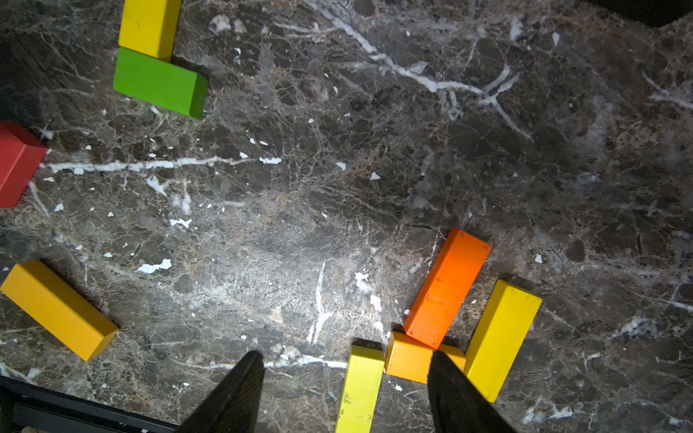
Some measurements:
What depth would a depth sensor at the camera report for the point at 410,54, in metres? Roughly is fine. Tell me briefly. Depth: 0.19 m.
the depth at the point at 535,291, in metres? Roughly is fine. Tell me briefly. Around 0.20 m.
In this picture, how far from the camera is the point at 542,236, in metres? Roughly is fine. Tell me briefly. Somewhere near 0.20 m.
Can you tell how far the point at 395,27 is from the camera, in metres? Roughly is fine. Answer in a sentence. Its depth is about 0.18 m.
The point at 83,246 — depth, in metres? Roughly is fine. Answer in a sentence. It's 0.21 m away.
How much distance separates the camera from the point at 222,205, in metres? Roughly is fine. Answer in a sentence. It's 0.20 m away.
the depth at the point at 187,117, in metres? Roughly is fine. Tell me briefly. 0.20 m, roughly.
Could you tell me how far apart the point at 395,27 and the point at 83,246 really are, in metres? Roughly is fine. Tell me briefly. Roughly 0.31 m.
